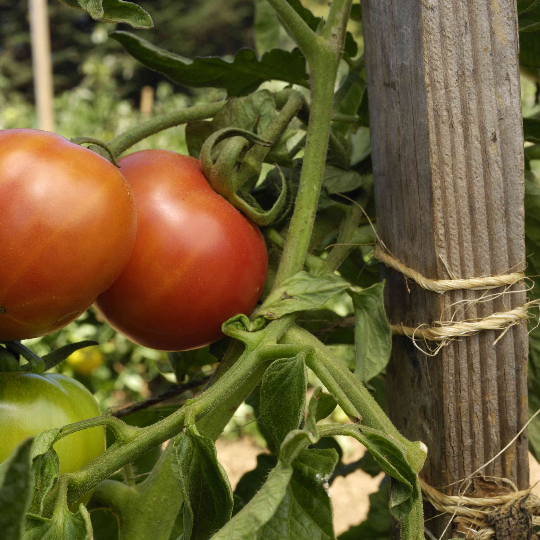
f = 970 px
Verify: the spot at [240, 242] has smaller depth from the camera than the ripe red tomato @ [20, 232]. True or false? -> false
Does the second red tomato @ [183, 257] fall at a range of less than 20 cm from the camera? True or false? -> false
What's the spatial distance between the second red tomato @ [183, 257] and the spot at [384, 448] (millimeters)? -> 109 mm
